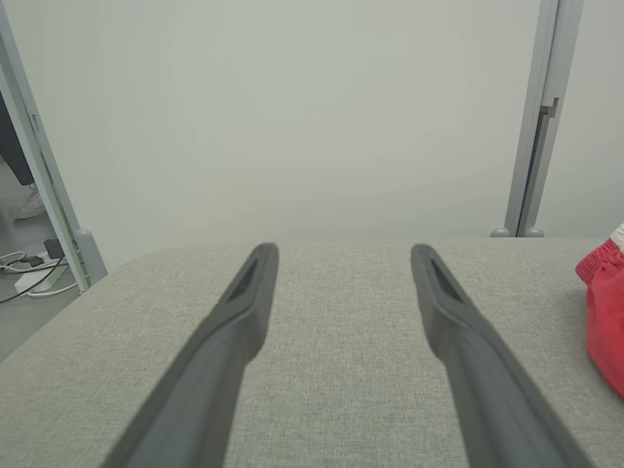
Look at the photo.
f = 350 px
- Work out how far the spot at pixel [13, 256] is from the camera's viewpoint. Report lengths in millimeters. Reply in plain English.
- Depth: 1323 millimetres.
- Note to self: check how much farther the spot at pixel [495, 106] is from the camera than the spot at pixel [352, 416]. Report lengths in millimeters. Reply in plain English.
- Just about 374 millimetres.
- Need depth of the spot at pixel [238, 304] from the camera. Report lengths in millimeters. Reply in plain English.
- Its depth is about 83 millimetres.
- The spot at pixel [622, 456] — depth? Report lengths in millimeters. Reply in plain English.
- 170 millimetres.
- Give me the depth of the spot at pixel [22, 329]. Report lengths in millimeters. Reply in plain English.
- It's roughly 992 millimetres from the lens.
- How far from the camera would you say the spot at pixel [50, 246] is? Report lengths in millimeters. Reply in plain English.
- That's 1241 millimetres.
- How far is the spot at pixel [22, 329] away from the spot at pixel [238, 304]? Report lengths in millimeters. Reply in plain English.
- Just about 1206 millimetres.
